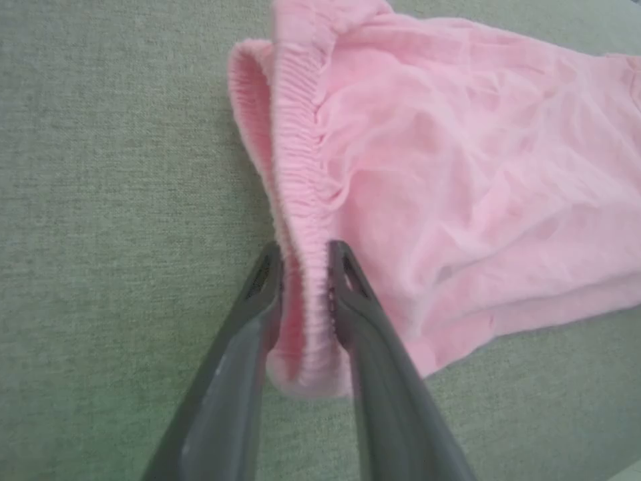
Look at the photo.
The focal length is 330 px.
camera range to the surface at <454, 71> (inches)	6.7
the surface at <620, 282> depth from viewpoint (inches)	7.7
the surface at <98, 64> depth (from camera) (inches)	4.6
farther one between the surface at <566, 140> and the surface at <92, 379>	surface at <566, 140>
